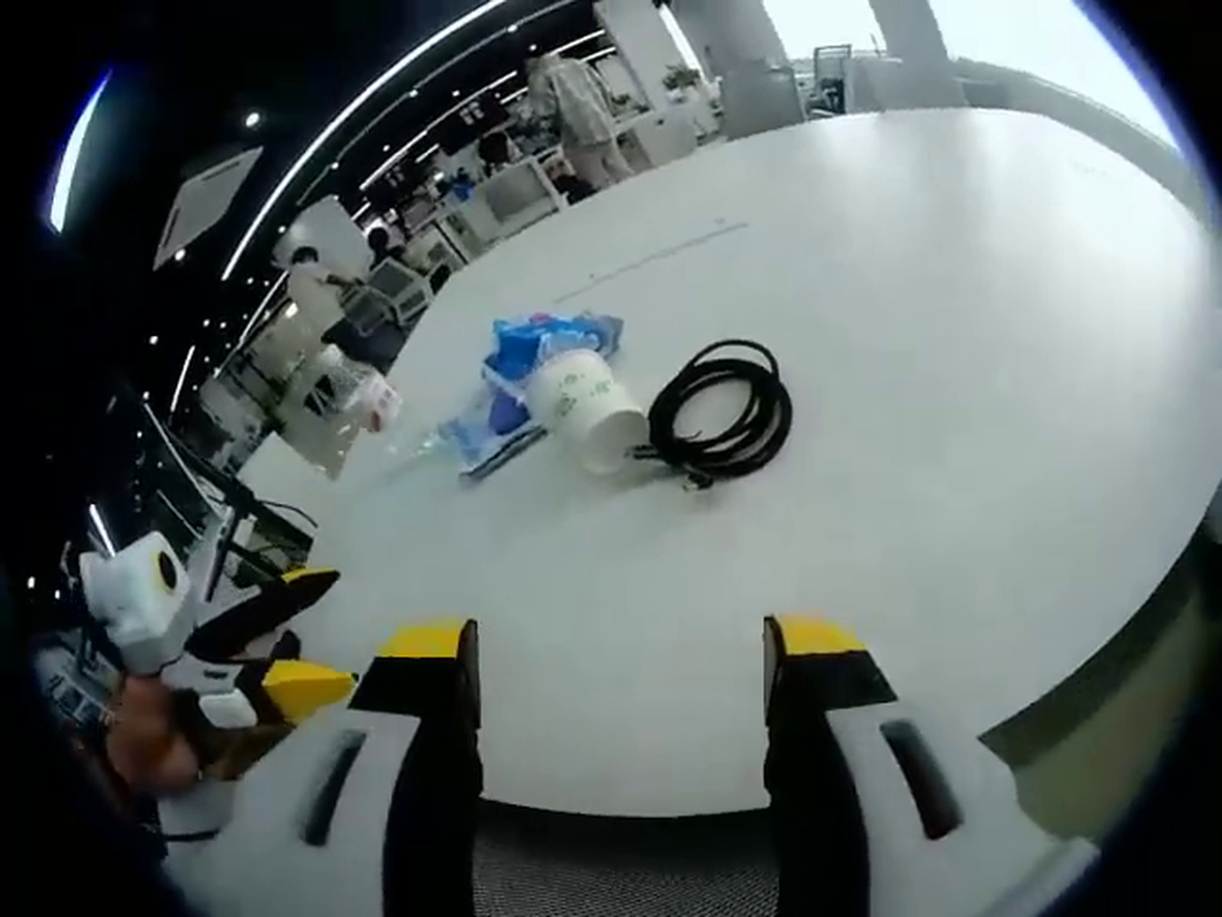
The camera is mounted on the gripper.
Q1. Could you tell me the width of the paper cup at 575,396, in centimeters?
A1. 5.3

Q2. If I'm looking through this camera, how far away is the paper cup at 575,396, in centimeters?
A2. 27.5

